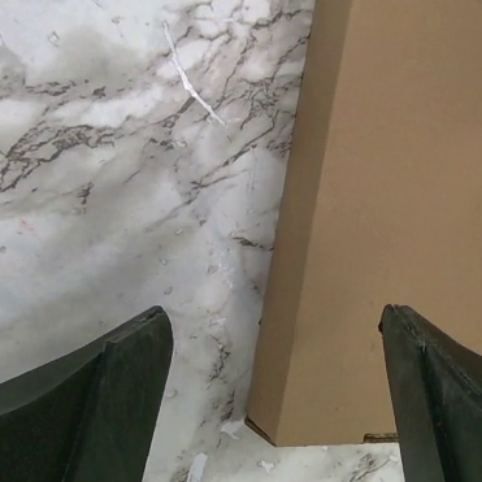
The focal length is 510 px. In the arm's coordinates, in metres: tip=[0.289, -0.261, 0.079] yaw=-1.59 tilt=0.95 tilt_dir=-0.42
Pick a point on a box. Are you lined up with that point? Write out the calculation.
Box: at (421, 165)
Where the gripper would land if lowered straight down: (206, 296)
Error right in the image ≈ 0.081 m
Error up in the image ≈ 0.053 m
Image right, in the arm's axes = (cos(yaw), sin(yaw)) = (cos(-1.59), sin(-1.59)) = (-0.019, -1.000)
Image up, in the arm's axes = (-sin(yaw), cos(yaw)) = (1.000, -0.019)
Move = error right * image right + error up * image up = 0.081 * (-0.019, -1.000) + 0.053 * (1.000, -0.019) = (0.051, -0.082) m
Goal = tip + move = (0.289, -0.261) + (0.051, -0.082) = (0.340, -0.343) m
Distance to move = sqrt(0.051^2 + (-0.082)^2) = 0.097 m
Lined up (within 0.02 m)? 0.097 >= 0.02, so no
